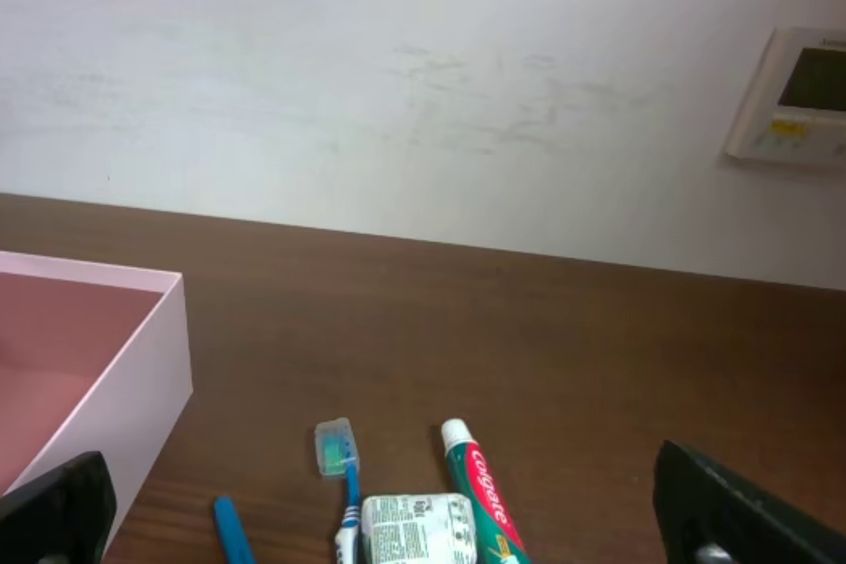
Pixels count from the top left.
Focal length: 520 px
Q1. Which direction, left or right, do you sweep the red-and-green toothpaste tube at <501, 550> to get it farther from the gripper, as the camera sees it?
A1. right

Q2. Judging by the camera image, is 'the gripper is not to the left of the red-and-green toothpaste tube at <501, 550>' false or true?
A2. false

